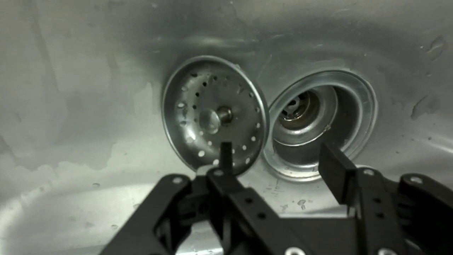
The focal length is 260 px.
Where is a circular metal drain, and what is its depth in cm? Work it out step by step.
Position in the image: (323, 111)
Endpoints: (264, 157), (372, 90)
Apparent size = √((372 - 264)² + (157 - 90)²) = 127 px
True size ≈ 11.3 cm
Distance from the camera = focal length × true size / apparent size = 260 × 11.3 / 127 = 23.1 cm
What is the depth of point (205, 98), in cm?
18.8
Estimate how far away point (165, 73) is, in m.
0.181
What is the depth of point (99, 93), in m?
0.179
